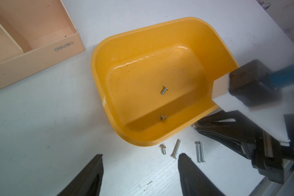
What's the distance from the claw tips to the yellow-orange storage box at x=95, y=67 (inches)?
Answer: 4.9 inches
